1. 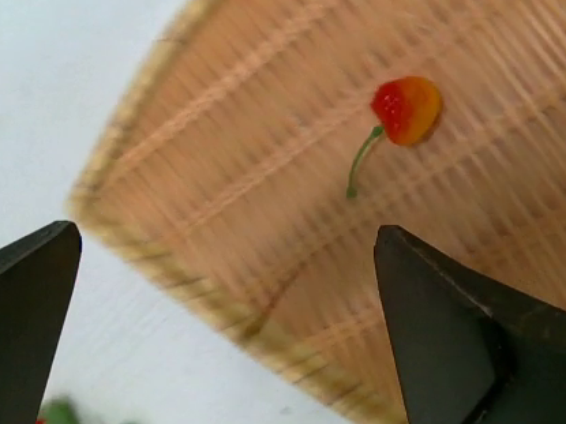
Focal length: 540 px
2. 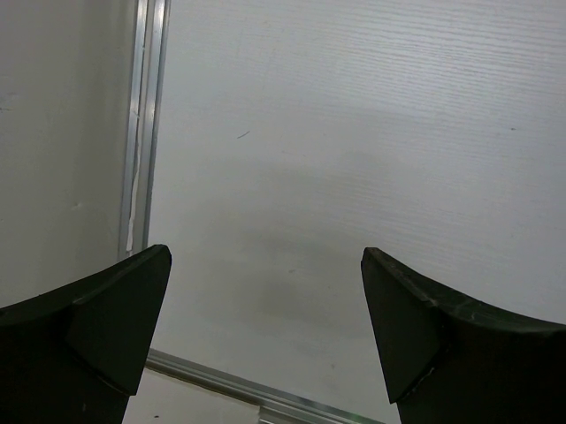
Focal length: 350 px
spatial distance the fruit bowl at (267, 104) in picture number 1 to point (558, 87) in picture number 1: 10 centimeters
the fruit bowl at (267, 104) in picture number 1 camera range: 22 centimeters
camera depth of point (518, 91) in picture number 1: 19 centimeters
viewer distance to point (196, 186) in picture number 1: 23 centimeters
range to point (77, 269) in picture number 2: 37 centimeters
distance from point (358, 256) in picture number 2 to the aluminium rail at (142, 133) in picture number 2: 24 centimeters
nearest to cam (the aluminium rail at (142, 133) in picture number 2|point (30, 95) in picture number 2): point (30, 95) in picture number 2
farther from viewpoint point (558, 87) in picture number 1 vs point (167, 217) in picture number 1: point (167, 217) in picture number 1
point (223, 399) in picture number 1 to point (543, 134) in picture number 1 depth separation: 9 centimeters
